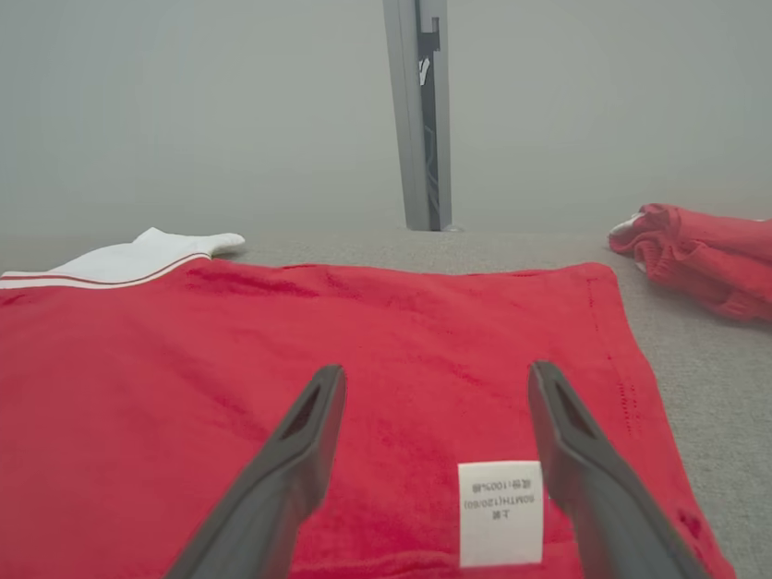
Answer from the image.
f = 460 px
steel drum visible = 0.
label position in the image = (500, 512)
